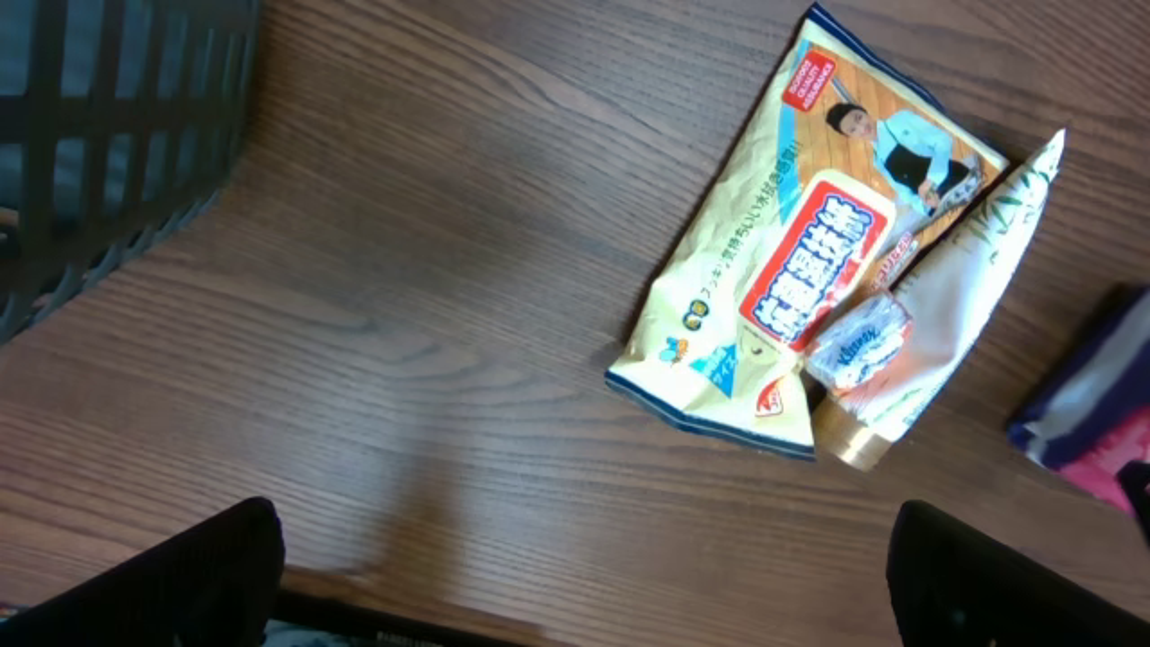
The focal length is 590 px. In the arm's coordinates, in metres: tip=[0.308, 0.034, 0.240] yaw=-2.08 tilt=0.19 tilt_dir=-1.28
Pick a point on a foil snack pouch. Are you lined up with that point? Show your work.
Foil snack pouch: at (856, 171)
Going straight down, the gripper lands at: (519, 245)
Offset right in the image ≈ 0.186 m
Offset up in the image ≈ 0.043 m
Image right, in the arm's axes = (cos(yaw), sin(yaw)) = (cos(-2.08), sin(-2.08)) = (-0.487, -0.873)
Image up, in the arm's axes = (-sin(yaw), cos(yaw)) = (0.873, -0.487)
Move = offset right × image right + offset up × image up = 0.186 × (-0.487, -0.873) + 0.043 × (0.873, -0.487) = (-0.053, -0.183) m
New position = tip + move = (0.308, 0.034) + (-0.053, -0.183) = (0.255, -0.149) m
Length of the move = √((-0.053)² + (-0.183)²) = 0.191 m
Lined up (within 0.02 m)? 0.191 ≥ 0.02, so no
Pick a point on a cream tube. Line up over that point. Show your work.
Cream tube: at (947, 293)
Going straight down, the gripper lands at: (519, 245)
Offset right in the image ≈ 0.242 m
Offset up in the image ≈ -0.024 m
Image right, in the arm's axes = (cos(yaw), sin(yaw)) = (cos(-2.08), sin(-2.08)) = (-0.487, -0.873)
Image up, in the arm's axes = (-sin(yaw), cos(yaw)) = (0.873, -0.487)
Move = offset right × image right + offset up × image up = 0.242 × (-0.487, -0.873) + (-0.024) × (0.873, -0.487) = (-0.139, -0.200) m
New position = tip + move = (0.308, 0.034) + (-0.139, -0.200) = (0.169, -0.166) m
Length of the move = √((-0.139)² + (-0.200)²) = 0.244 m
Lined up before moving (within 0.02 m)? 0.244 ≥ 0.02, so no
